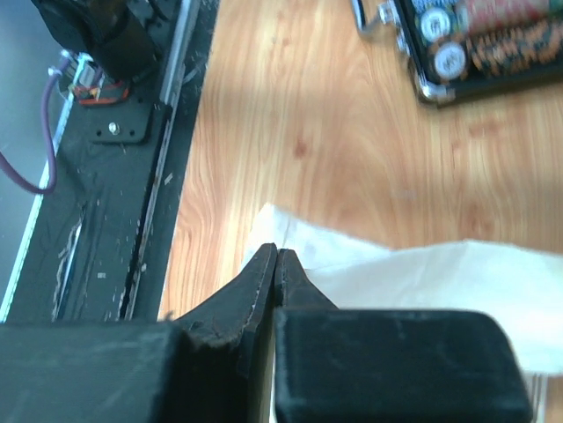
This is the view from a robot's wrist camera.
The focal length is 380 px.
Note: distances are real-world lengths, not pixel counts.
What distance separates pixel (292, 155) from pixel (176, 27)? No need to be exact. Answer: 23cm.
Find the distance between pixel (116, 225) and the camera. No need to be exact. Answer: 38cm.
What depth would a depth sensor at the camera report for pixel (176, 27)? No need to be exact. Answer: 45cm.
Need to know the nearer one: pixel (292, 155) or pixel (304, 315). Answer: Pixel (304, 315).
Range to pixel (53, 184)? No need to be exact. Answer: 40cm.
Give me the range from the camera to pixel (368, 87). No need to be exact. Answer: 37cm.
